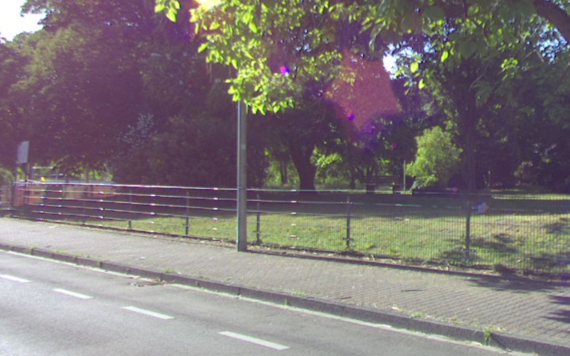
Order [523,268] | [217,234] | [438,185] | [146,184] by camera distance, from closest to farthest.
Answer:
[523,268]
[217,234]
[146,184]
[438,185]

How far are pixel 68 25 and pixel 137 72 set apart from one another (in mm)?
3186

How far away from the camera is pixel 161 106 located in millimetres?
25252

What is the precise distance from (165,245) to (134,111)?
1171cm

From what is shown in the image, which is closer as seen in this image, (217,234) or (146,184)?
(217,234)

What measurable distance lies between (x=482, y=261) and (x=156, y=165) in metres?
12.9

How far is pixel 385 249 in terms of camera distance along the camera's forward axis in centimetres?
1168

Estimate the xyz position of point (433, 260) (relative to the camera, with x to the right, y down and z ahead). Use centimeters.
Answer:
(229, 125, 1080)

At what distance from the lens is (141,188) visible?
21064 mm

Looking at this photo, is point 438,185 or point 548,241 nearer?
point 548,241

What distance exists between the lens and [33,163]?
31.3 m

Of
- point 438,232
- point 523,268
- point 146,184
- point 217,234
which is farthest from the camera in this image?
point 146,184

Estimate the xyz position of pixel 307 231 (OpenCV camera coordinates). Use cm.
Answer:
(50, 109, 1512)

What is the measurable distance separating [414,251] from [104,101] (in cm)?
1699

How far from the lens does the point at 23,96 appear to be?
26.5 meters

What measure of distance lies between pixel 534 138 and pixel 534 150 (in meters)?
0.84

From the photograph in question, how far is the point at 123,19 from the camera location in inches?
1190

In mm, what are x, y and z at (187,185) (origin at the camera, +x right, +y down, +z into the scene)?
(-2664, 205, 21090)

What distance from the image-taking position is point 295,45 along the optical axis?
12.6 m

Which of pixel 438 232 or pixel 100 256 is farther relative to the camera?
pixel 100 256

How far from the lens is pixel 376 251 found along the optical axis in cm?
1209

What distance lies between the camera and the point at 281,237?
590 inches

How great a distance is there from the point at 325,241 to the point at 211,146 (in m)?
8.97
